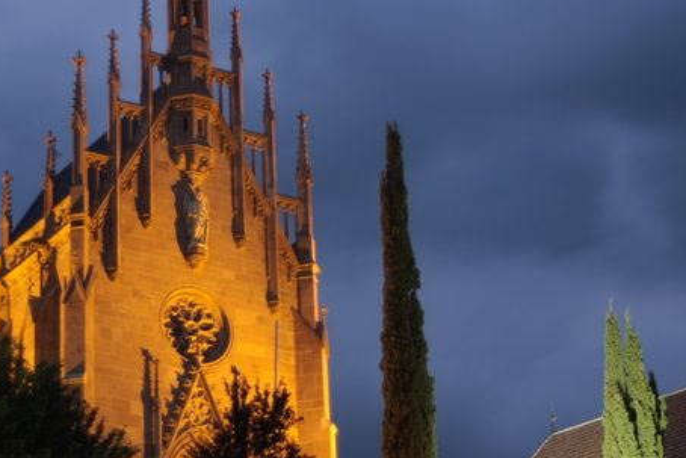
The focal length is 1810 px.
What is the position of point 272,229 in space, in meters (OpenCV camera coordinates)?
(-1.98, 0.00, 50.90)

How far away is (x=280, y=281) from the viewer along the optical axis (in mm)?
50405

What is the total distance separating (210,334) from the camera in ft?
159

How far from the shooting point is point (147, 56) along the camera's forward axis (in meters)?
50.6

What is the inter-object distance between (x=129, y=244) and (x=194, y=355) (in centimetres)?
343

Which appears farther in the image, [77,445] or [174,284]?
[174,284]

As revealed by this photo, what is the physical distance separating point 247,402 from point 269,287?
13760mm

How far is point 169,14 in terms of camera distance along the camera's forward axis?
173 feet

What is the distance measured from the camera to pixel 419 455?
42400mm

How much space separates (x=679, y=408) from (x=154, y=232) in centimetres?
1894

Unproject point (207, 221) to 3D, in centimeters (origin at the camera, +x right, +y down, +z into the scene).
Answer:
(-370, -21, 4936)

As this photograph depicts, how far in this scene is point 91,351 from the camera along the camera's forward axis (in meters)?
45.4

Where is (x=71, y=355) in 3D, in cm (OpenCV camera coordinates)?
(-679, 318, 4502)

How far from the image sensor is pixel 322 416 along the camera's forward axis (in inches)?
1937

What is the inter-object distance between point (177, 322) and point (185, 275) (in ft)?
4.50

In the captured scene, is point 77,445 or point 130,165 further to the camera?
point 130,165

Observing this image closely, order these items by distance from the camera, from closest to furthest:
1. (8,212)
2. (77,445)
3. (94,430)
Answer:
(77,445) < (94,430) < (8,212)

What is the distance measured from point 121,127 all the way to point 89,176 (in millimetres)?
1636

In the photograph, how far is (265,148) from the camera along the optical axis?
2052 inches

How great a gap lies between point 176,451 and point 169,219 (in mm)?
6511

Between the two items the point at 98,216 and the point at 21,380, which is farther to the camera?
the point at 98,216

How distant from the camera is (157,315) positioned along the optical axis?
47.4 meters

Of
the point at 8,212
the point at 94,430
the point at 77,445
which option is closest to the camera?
the point at 77,445
